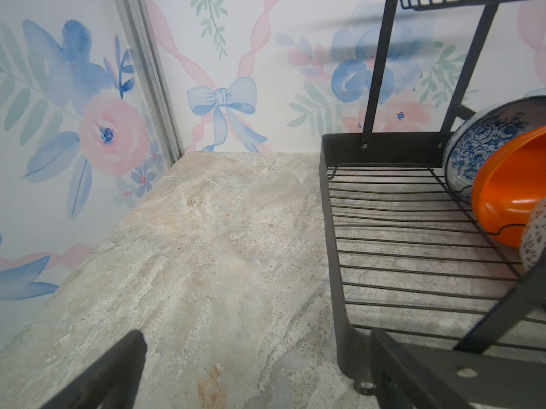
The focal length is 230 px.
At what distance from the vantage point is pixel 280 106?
444 millimetres

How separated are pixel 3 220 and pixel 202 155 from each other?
30.4 centimetres

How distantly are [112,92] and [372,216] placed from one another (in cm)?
43.2

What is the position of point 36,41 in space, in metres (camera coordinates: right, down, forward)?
(-0.274, -0.177, 0.250)

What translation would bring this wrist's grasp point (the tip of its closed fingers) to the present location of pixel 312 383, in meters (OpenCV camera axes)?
(0.035, 0.067, 0.072)

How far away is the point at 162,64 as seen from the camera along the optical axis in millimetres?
426

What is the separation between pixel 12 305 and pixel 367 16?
58.5 centimetres

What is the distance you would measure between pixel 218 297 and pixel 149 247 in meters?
0.12

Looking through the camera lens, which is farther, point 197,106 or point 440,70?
point 197,106

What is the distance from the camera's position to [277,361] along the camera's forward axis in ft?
0.57

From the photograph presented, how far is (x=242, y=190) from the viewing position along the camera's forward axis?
0.37m

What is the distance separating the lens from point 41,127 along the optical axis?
256 millimetres

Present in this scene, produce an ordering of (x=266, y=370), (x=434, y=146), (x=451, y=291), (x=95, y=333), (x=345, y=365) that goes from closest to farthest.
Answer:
(x=345, y=365) < (x=266, y=370) < (x=95, y=333) < (x=451, y=291) < (x=434, y=146)

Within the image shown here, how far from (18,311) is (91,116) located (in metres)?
0.25

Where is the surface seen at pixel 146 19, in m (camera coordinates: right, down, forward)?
(-0.218, -0.296, 0.384)

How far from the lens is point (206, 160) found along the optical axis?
0.46 meters

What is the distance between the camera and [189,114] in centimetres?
47.3

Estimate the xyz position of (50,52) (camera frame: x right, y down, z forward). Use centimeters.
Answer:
(-27.2, -17.4, 26.4)

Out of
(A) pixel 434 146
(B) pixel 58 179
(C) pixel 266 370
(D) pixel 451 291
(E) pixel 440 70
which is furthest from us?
(E) pixel 440 70

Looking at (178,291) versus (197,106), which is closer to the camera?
(178,291)

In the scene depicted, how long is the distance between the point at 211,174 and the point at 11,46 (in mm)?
268

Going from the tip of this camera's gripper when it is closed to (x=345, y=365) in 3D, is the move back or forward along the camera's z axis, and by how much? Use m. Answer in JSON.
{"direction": "forward", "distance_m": 0.051}

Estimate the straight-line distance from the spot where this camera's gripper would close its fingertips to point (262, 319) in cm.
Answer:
11.6

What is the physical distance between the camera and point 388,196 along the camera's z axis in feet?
1.11

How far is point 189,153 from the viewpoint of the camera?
480 millimetres

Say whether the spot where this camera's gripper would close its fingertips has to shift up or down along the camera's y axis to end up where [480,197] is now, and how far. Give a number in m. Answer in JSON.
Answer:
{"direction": "up", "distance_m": 0.059}
